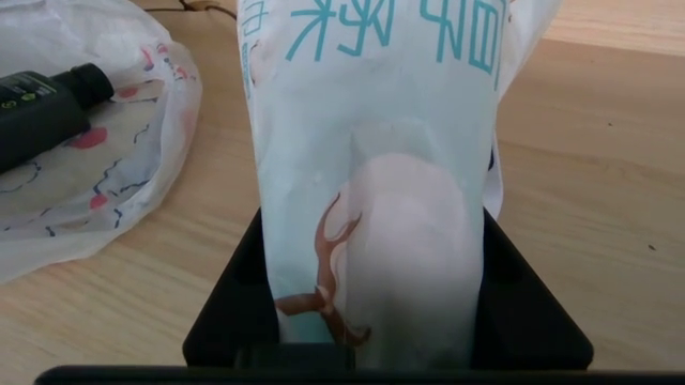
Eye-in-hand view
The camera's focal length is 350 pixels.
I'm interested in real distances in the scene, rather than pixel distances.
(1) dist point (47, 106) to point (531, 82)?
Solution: Roughly 14 inches.
